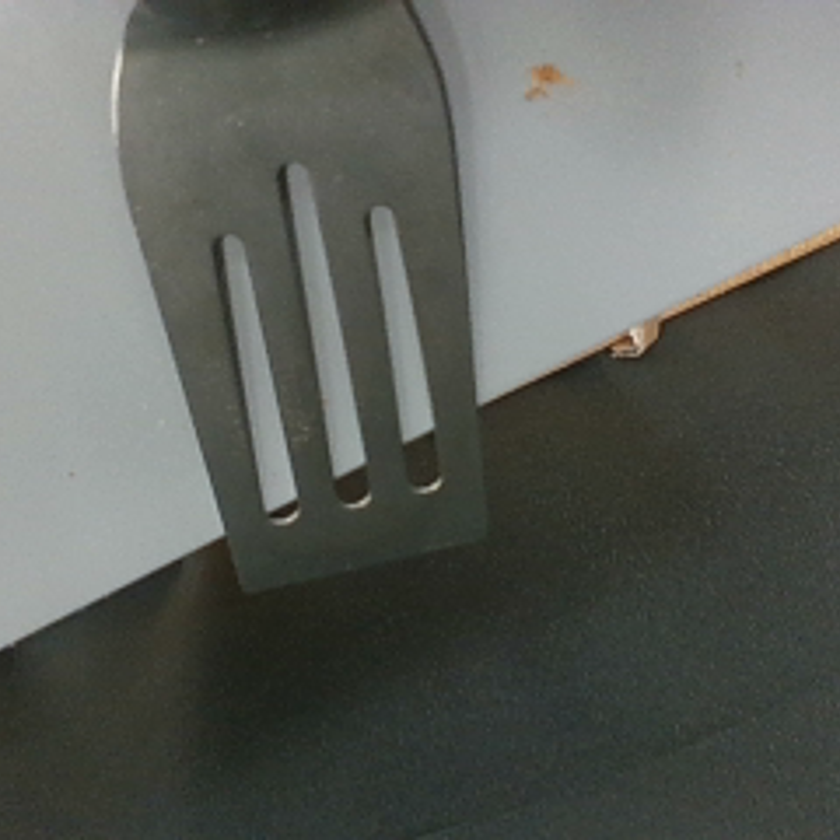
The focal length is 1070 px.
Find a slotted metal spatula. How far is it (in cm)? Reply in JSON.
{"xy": [246, 96], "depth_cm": 13.1}
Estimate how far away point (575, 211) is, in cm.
15.0
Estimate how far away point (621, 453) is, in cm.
38.7
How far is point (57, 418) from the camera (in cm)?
15.3
